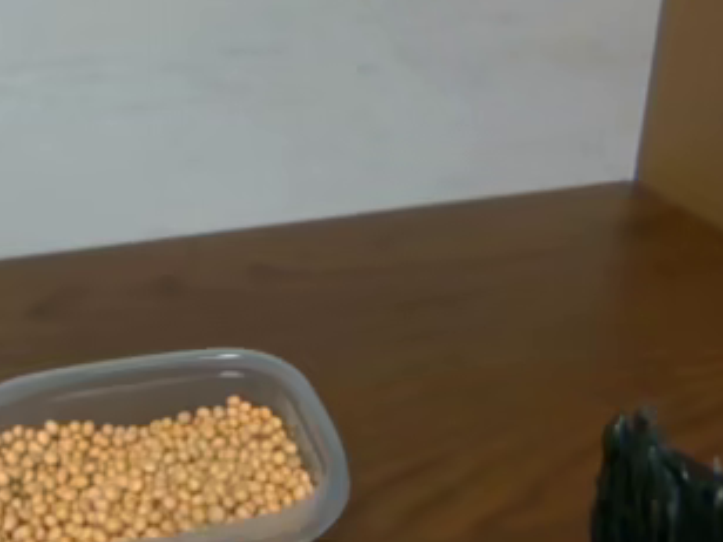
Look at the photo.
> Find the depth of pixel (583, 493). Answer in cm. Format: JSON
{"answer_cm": 39.1}
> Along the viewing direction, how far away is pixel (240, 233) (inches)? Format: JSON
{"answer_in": 25.0}
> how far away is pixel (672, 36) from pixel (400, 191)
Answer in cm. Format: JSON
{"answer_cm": 25.6}
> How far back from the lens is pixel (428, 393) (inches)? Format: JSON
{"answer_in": 17.9}
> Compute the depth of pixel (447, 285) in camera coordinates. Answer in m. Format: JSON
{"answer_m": 0.570}
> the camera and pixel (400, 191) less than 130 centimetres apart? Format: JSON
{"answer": true}
